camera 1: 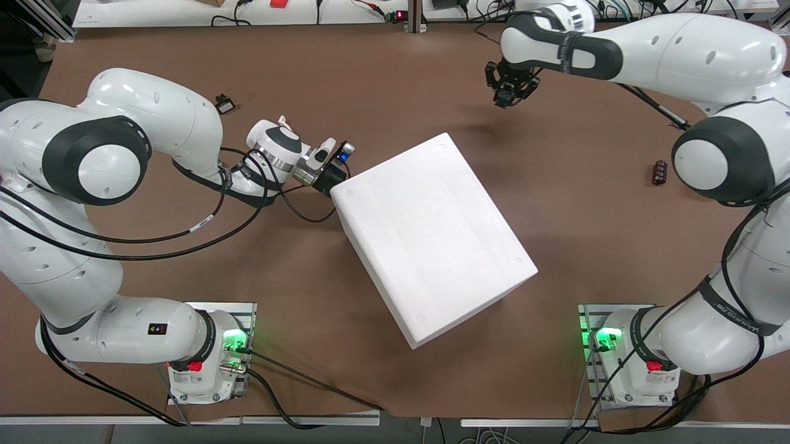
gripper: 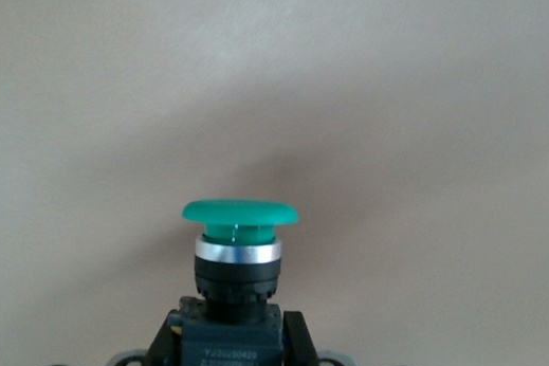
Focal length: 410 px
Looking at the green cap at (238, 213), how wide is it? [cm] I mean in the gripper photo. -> It's about 1.5 centimeters across.
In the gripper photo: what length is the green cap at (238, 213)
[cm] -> I'd say 3.4 centimeters.
